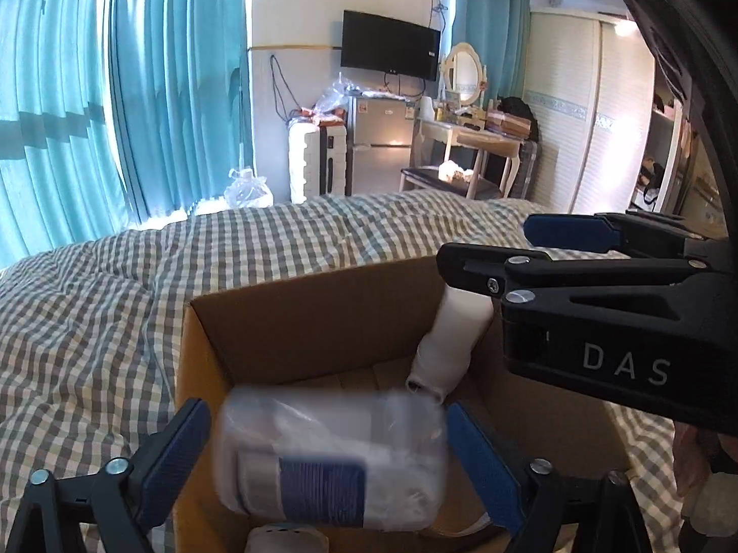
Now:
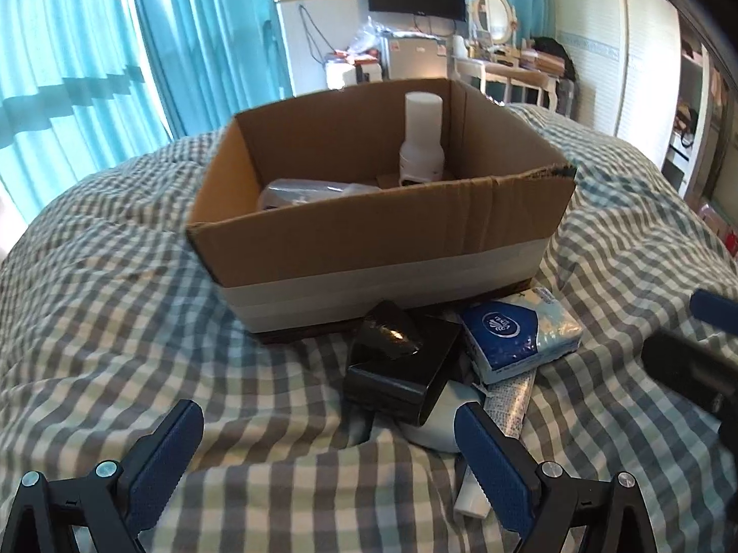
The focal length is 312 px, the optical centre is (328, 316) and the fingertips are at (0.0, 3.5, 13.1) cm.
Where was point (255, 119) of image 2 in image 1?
[222, 309]
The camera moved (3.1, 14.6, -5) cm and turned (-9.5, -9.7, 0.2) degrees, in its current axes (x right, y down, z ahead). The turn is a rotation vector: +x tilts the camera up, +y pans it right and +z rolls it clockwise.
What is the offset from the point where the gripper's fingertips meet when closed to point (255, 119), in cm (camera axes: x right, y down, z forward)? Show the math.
Same point in image 1: (222, 309)
Lens distortion: too large to triangulate
Estimated depth ≈ 24.1 cm
Right of the camera ≈ -6.7 cm
Down from the camera ≈ -18.3 cm
Offset = (right, down, depth) − fingertips = (-6.7, -18.3, 24.1) − (0.0, 3.5, 13.1) = (-6.7, -21.8, 11.0) cm
Between the fingers? no
